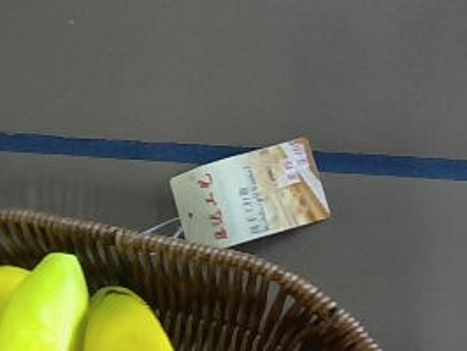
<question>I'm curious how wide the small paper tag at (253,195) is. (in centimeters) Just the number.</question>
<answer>4.1</answer>
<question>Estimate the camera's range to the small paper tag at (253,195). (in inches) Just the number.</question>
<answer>15.7</answer>
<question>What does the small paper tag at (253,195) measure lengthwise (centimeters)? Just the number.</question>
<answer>7.1</answer>
